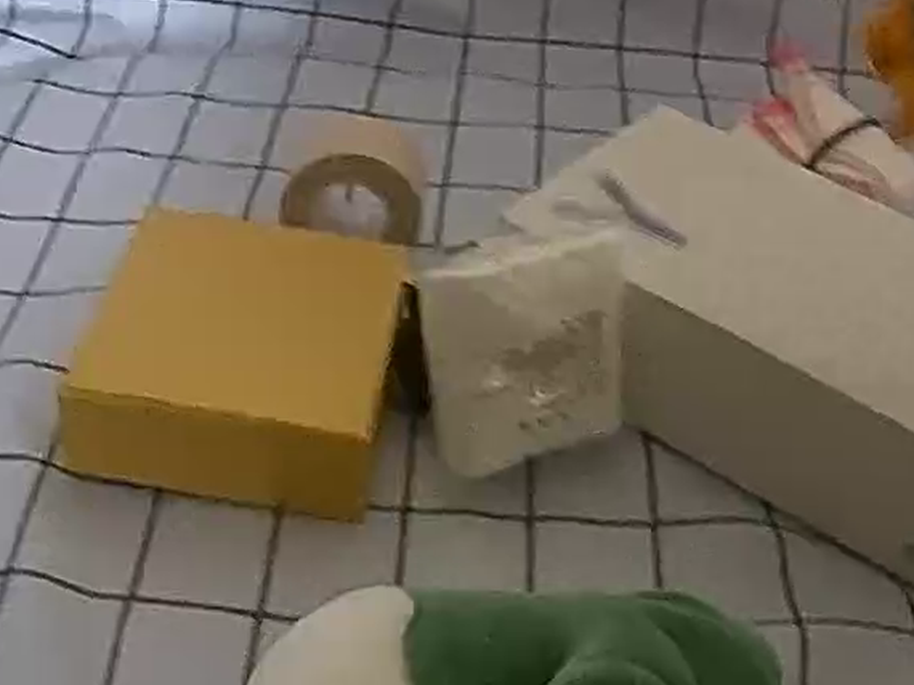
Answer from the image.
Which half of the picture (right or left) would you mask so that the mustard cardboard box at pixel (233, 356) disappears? left
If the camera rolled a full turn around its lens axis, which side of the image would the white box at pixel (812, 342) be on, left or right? right
